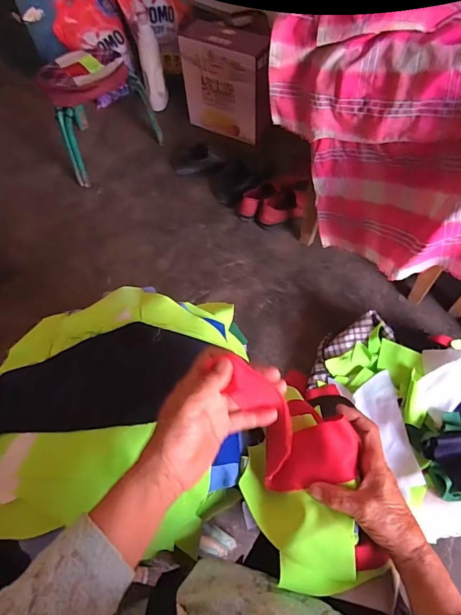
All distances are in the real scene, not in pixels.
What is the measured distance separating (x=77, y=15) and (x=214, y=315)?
1.433m

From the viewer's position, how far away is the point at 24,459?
424 millimetres

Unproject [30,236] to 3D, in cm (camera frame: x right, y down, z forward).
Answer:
(-60.7, -21.6, 119.0)

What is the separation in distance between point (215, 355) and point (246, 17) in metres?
1.530

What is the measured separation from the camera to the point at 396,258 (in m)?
0.920

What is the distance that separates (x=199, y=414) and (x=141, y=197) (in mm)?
1042

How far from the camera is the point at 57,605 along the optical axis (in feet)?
0.897

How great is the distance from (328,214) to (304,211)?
107 millimetres

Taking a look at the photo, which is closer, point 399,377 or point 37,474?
point 37,474

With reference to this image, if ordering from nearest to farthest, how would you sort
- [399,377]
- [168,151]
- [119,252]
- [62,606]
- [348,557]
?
1. [62,606]
2. [348,557]
3. [399,377]
4. [119,252]
5. [168,151]

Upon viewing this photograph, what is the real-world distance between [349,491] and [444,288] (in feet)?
2.639

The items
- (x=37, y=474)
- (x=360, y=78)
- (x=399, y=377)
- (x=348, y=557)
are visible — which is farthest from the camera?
(x=399, y=377)

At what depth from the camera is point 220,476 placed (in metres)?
0.438

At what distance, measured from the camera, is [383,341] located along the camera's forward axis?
89.6 centimetres

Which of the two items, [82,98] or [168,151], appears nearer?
[82,98]

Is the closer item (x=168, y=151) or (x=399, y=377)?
(x=399, y=377)

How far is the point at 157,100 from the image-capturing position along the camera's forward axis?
1.470 m

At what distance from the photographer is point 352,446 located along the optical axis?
0.411 m

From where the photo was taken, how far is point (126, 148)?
1.450m

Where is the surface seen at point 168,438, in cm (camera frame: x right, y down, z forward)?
(-5.1, 10.6, 31.8)

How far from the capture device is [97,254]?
1.199 meters

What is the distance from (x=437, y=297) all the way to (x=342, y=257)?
0.905 ft

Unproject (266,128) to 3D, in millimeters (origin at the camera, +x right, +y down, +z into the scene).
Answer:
(126, -627, 1375)
